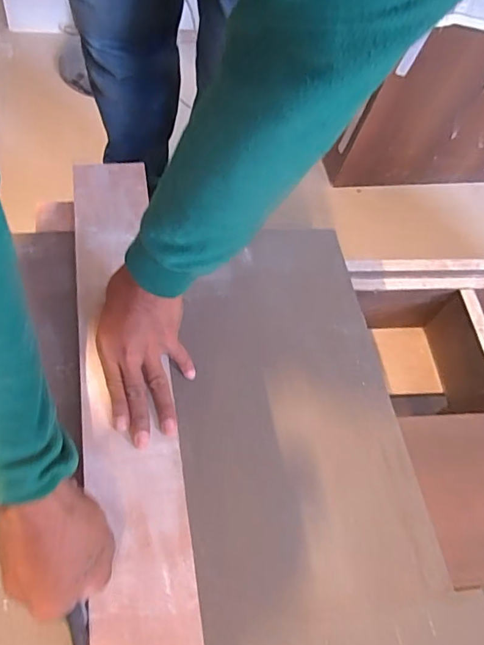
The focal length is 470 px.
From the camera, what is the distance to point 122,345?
457 millimetres

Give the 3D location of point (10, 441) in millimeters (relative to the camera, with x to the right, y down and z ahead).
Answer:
(-136, 70, 252)

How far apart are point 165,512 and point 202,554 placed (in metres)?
0.057

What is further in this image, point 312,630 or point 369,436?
point 369,436

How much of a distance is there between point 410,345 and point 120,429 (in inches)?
21.58

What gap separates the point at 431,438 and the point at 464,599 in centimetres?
16.5

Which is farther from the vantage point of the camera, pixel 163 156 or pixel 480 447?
pixel 163 156

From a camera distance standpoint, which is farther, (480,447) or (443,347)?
(443,347)

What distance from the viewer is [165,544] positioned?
43.2cm

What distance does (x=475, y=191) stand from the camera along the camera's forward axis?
136.9cm

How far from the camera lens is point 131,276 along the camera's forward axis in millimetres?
433

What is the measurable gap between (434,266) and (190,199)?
501mm

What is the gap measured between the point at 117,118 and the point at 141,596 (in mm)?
714

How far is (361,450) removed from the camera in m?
0.554

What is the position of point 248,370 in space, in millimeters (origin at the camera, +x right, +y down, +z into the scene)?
(2, 58, 561)

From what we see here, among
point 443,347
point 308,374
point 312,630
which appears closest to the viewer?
point 312,630

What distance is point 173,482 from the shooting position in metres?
0.460

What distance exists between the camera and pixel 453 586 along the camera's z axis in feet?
1.669

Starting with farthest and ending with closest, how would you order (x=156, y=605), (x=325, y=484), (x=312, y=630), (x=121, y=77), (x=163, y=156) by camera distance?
(x=163, y=156) > (x=121, y=77) > (x=325, y=484) > (x=312, y=630) > (x=156, y=605)

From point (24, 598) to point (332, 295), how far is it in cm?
50.5

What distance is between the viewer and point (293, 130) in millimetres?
257

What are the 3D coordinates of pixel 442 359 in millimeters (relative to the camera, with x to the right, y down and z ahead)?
(300, 58, 779)

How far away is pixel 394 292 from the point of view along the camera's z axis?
0.726 meters
